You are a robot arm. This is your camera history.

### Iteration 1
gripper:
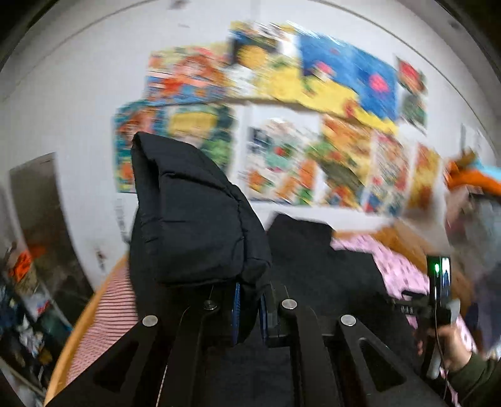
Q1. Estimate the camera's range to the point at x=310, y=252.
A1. Close to 0.525 meters.

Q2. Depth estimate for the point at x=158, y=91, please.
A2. Somewhere near 0.537 meters.


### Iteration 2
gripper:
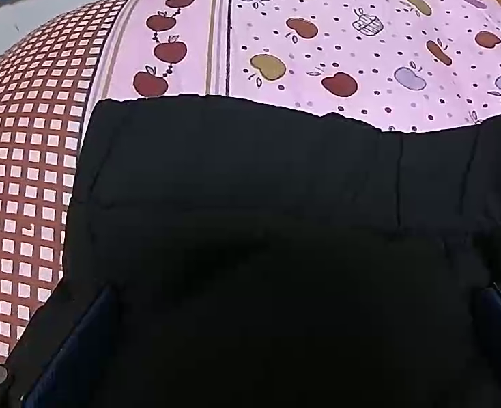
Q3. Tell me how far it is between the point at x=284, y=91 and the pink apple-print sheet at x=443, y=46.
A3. Roughly 0.112 meters.

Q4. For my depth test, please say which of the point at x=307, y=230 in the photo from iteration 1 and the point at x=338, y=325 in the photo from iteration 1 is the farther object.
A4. I think the point at x=307, y=230 in the photo from iteration 1.

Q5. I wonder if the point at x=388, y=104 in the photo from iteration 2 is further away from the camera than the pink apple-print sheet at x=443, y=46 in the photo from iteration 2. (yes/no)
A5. No

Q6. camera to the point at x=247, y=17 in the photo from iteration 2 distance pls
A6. 0.240 meters from the camera.

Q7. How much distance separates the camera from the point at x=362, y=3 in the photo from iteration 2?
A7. About 0.254 meters from the camera.

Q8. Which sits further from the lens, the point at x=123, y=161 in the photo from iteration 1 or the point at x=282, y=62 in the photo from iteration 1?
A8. the point at x=123, y=161 in the photo from iteration 1

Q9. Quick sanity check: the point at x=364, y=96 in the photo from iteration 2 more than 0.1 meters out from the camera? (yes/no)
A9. Yes

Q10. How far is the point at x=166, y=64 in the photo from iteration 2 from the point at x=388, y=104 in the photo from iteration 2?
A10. It's about 0.116 meters.

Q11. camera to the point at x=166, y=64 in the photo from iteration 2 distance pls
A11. Estimated at 0.212 meters.

